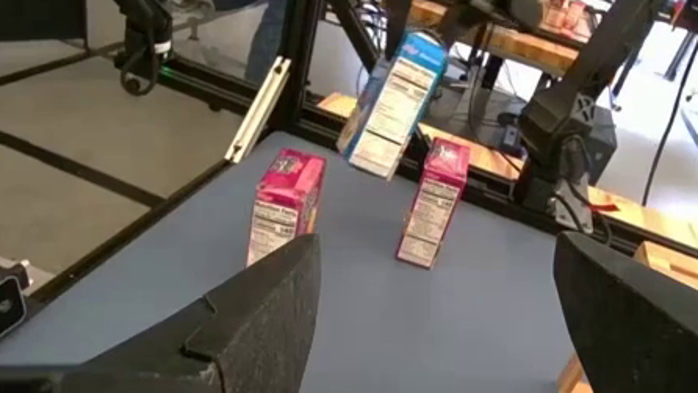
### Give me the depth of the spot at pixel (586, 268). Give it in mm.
about 96 mm

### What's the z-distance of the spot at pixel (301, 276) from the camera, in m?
about 0.091 m

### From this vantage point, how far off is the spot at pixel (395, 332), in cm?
about 46.9 cm

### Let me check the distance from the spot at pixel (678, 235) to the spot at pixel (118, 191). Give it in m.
about 1.727 m

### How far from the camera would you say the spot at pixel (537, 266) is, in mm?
about 588 mm

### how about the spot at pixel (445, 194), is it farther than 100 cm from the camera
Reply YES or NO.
NO

